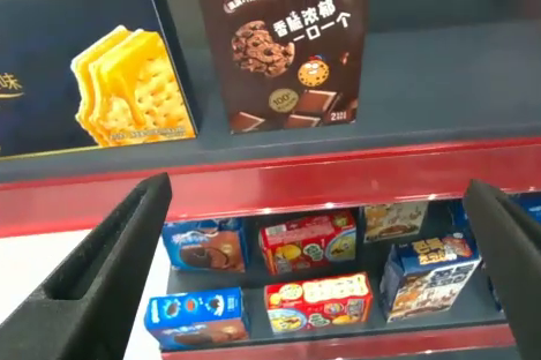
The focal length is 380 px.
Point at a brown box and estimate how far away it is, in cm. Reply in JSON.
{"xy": [285, 40], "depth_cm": 21.6}
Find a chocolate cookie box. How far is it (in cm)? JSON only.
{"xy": [196, 320], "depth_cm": 49.6}
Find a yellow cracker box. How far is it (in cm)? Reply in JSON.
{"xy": [52, 83], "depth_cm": 23.2}
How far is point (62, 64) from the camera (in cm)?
22.4
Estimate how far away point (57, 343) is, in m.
0.069
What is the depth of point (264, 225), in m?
0.587
